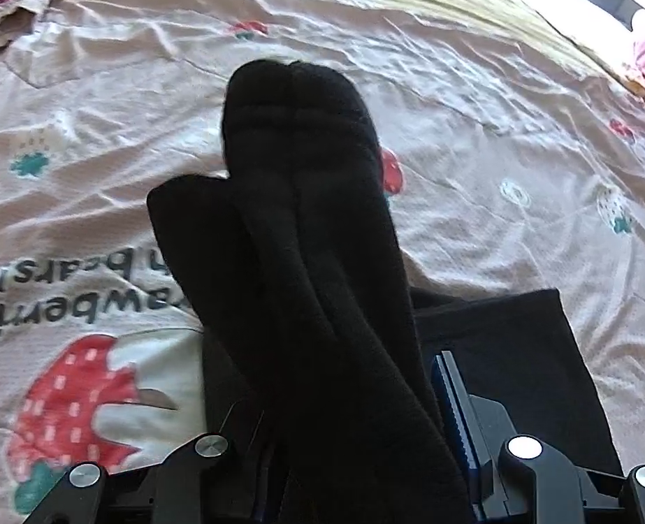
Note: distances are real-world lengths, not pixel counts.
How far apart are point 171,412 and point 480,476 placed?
189mm

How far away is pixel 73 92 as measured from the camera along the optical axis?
346 mm

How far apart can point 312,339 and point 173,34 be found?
0.466 metres

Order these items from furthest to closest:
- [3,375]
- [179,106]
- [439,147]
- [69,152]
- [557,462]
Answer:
[439,147] > [179,106] > [69,152] > [3,375] > [557,462]

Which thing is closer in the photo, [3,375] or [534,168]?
[3,375]

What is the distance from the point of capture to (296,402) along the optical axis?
0.084m

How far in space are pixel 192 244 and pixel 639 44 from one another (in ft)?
4.307

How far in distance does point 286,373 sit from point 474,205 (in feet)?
1.066

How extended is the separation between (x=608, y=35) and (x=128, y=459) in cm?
151.7

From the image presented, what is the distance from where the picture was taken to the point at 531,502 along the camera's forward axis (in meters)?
0.058

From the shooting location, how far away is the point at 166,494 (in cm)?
6.3

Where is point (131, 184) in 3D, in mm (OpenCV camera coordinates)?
(-140, -55, 288)

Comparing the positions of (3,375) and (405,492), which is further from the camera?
(3,375)

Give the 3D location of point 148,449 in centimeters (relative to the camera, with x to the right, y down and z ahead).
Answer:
(-9.4, 9.8, 20.0)

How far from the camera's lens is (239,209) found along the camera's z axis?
0.304 feet

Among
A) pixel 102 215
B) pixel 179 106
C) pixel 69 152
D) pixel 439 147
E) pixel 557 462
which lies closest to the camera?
pixel 557 462

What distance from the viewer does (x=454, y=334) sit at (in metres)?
0.271

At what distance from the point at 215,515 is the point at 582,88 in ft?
2.483

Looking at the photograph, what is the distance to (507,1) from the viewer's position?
2.949 ft

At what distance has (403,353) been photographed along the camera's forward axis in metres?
0.094

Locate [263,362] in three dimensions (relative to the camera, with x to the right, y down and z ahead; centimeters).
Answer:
(-1.3, 2.1, 8.8)

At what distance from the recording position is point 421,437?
78 mm
